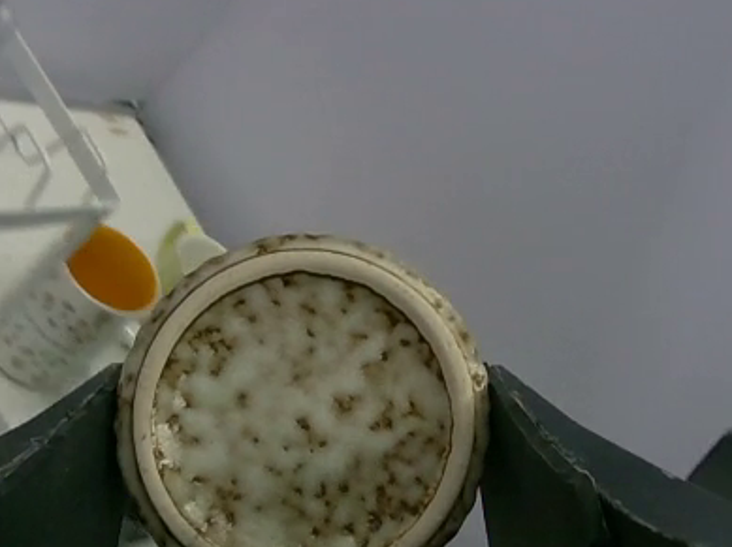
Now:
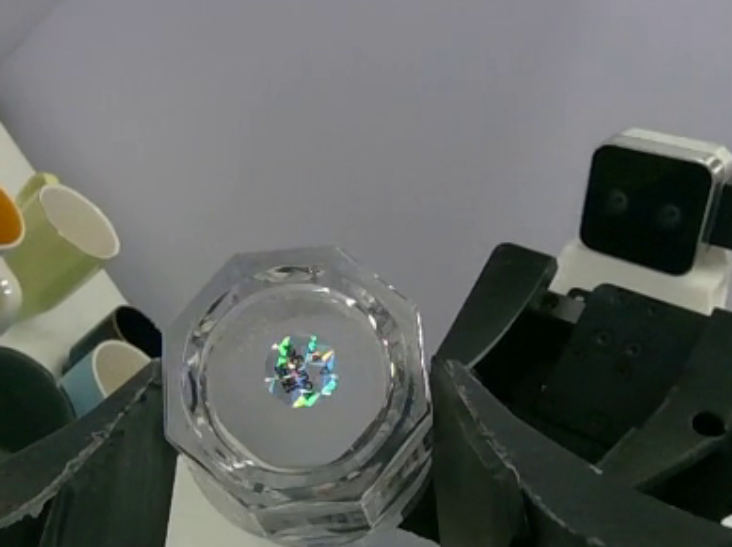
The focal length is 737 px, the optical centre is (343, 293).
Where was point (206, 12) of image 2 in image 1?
[349, 44]
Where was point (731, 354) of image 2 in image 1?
moved
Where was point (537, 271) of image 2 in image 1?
moved
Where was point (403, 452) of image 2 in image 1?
moved
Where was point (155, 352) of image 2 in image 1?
hidden
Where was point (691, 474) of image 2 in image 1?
moved
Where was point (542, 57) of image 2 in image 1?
[707, 100]
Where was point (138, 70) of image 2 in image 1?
[282, 101]
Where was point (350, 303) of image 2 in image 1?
moved
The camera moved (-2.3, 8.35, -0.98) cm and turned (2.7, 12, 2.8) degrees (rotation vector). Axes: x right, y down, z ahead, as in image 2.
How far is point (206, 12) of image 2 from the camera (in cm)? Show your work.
Match in image 1: (349, 44)
Lens distortion: small
Corrected for the turn = (349, 44) rotated by (-2.7, -12, -2.8) degrees = (182, 81)
Shift in y = 81 - 12 = 69 px
Pixels from centre = 81 - 293 = -212 px
Depth = (focal length × move down - pixels from centre × move ahead) / shift = (737 × 8.35 - (-212) × (-0.98)) / 69 = (6153.95 - 207.76) / 69 = 5946.19 / 69 = 86.2 cm
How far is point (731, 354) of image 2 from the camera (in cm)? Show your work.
Match in image 1: it moved, so can't triangulate
Depth by eye ≈ 20.6 cm
